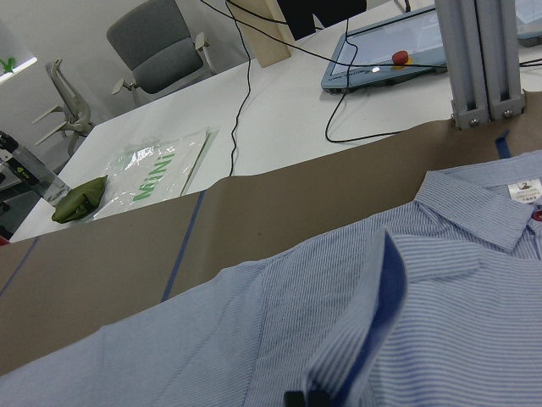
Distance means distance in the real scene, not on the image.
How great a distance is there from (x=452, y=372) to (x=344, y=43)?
0.786 meters

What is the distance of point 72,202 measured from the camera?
959 millimetres

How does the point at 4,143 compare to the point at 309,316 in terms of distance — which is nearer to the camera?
the point at 309,316

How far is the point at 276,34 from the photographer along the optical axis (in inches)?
40.25

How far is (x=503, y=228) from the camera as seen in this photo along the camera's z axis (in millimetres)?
337

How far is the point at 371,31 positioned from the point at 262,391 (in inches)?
31.41

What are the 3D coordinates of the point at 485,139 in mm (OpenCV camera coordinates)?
(227, -67, 416)

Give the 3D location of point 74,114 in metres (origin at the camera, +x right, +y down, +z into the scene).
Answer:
(-1.149, -0.507, 2.271)

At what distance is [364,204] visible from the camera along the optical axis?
436mm

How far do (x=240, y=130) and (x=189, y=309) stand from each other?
55.4 centimetres

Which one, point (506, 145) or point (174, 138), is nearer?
point (506, 145)

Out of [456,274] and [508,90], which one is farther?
[508,90]

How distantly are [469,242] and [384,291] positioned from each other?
0.166 meters

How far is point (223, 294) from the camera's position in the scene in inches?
17.19

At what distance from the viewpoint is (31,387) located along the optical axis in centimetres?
48.0

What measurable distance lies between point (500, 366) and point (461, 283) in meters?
0.071

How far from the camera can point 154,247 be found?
56.6 cm

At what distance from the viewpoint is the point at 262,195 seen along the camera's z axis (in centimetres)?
53.1

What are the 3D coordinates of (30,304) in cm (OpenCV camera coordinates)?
(-37.9, 16.1, 61.4)

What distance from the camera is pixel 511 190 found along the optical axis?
1.186 ft

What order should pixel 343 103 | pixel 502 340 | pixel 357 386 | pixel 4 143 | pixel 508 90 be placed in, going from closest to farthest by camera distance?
pixel 357 386 → pixel 502 340 → pixel 508 90 → pixel 343 103 → pixel 4 143

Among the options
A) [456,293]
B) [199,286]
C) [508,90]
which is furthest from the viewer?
[199,286]

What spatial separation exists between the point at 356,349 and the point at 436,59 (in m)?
0.650
